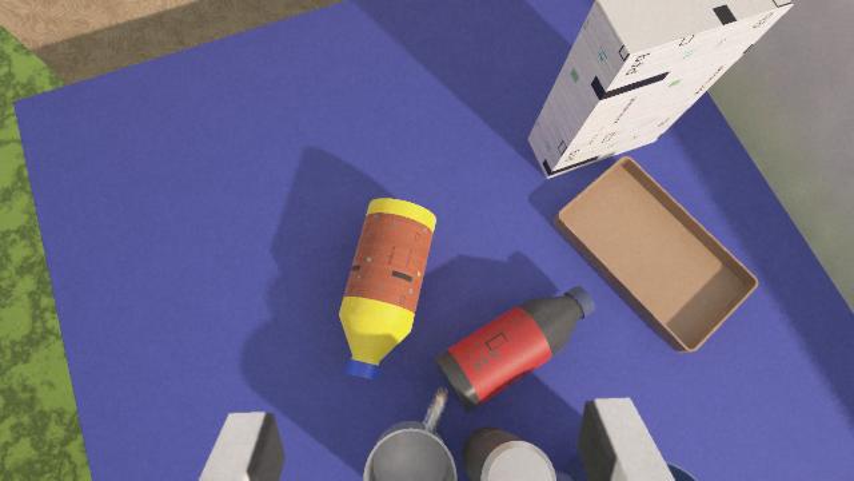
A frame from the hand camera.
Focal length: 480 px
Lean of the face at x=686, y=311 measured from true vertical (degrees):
90°
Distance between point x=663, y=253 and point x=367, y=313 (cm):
33 cm
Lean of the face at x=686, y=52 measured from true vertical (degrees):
0°
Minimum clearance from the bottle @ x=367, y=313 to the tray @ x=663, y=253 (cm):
13 cm
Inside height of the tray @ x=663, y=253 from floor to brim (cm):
2 cm
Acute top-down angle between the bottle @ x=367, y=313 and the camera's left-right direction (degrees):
77°
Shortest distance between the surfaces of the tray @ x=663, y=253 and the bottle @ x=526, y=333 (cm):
4 cm
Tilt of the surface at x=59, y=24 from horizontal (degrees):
90°
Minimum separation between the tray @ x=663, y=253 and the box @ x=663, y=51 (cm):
1 cm
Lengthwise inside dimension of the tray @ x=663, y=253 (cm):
19 cm
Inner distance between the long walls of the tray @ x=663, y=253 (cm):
11 cm
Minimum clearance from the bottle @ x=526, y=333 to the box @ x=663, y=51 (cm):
13 cm
